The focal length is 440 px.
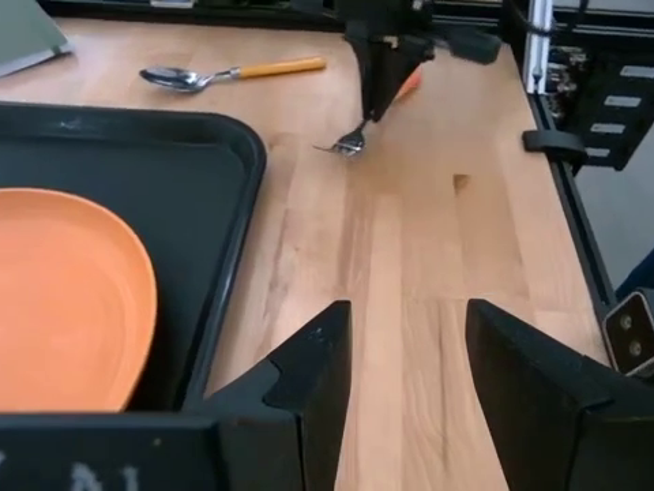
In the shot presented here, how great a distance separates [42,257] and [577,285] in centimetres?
37.8

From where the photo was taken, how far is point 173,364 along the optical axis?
0.911ft

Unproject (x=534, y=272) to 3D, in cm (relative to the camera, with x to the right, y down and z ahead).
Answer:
(15.2, 1.9, 30.9)

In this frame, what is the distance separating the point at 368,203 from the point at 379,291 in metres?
0.08

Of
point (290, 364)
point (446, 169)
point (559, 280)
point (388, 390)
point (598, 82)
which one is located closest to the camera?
point (290, 364)

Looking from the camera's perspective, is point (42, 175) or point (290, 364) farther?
point (42, 175)

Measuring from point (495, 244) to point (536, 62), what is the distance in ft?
0.82

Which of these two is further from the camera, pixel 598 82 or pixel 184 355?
pixel 598 82

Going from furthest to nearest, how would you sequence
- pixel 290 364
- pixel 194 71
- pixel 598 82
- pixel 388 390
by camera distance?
pixel 598 82 → pixel 194 71 → pixel 388 390 → pixel 290 364

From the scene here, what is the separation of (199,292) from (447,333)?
16.9 cm

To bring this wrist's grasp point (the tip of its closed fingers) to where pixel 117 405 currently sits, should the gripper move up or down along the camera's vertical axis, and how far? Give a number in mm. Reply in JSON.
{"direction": "down", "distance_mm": 62}

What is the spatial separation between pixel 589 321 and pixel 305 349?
0.28 meters

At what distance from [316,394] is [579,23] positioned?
0.61 m

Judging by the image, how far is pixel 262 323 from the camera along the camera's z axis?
295 mm

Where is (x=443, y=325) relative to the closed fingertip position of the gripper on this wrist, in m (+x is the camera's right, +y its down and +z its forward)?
(0.057, 0.033, 0.179)

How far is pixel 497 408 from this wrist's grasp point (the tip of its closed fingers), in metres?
0.03

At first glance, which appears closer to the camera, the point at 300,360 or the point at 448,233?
the point at 300,360

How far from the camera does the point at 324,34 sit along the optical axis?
0.53 meters

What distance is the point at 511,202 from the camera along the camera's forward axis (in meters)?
0.35

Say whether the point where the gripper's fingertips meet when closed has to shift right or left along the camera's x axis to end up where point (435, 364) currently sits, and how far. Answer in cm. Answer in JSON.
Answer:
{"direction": "right", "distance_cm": 4.7}

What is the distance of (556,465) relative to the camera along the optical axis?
0.205ft

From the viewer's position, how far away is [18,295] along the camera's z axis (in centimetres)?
31.1

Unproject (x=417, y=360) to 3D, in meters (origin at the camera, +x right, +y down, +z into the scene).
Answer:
(0.057, 0.072, 0.272)

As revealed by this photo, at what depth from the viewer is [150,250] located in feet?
1.10

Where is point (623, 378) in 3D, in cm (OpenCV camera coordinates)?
(4.5, 2.0, 6.2)

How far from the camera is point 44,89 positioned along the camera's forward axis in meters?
0.47

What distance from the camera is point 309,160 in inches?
15.54
